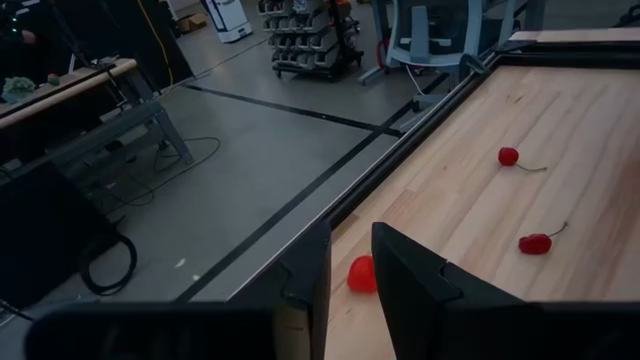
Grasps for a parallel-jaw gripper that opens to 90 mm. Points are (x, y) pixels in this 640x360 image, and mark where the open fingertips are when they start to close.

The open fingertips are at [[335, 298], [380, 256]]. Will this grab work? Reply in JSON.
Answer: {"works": true}

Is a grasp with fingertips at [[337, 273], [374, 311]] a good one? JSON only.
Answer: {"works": false, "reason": "slips"}

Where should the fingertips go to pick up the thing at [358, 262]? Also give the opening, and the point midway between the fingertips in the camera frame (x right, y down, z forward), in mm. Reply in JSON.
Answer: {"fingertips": [[338, 289], [382, 275]], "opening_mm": 51, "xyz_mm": [43, 110, 357]}

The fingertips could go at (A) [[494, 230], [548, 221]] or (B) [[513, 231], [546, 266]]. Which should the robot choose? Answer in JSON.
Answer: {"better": "B", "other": "misses"}

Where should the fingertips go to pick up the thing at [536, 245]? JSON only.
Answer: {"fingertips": [[503, 249], [562, 241]]}

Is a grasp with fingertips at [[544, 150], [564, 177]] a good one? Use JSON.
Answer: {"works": false, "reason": "misses"}

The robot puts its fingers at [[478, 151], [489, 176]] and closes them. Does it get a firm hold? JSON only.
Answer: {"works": false, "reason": "misses"}

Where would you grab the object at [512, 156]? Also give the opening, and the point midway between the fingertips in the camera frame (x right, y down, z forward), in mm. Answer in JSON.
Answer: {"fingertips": [[483, 165], [532, 154]], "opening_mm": 65, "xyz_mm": [257, -31, 446]}

